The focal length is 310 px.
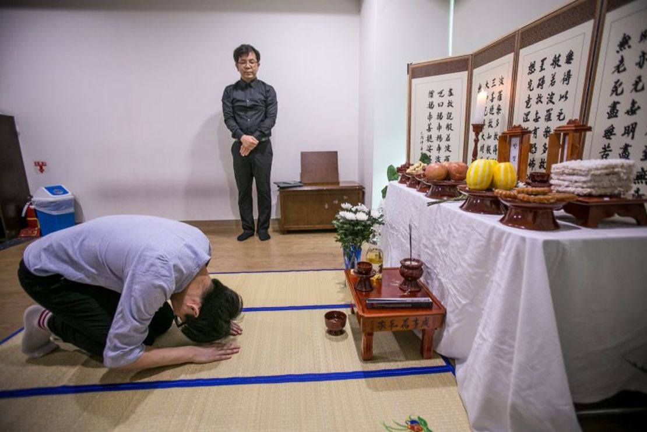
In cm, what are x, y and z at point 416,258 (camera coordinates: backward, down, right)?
(-163, 22, 48)

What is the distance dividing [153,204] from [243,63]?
1965 millimetres

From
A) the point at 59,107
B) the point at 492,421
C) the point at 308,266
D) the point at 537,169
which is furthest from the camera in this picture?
the point at 59,107

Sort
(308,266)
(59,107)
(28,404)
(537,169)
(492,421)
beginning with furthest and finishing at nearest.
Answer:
(59,107)
(308,266)
(537,169)
(28,404)
(492,421)

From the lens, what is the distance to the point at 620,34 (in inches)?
46.1

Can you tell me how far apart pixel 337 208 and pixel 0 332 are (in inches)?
106

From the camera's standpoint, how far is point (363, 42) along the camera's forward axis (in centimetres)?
346

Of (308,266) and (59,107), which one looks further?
(59,107)

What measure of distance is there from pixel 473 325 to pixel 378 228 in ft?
5.08

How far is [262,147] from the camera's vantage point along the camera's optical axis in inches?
131

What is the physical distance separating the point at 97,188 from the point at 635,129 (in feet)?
14.9

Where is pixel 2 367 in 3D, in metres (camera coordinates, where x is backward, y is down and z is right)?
(-1.42, 0.69, -1.45)

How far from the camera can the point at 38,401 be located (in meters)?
1.21

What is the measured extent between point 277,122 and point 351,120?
0.88 m

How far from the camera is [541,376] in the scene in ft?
2.85

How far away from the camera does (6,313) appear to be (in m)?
1.93

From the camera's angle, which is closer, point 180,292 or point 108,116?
point 180,292

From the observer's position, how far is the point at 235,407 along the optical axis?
117cm

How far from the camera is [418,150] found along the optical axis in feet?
8.16

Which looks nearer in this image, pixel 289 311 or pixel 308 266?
pixel 289 311

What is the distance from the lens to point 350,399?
3.93ft

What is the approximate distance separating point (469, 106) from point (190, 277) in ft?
6.66

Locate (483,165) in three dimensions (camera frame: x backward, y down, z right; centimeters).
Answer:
(-123, -20, 62)
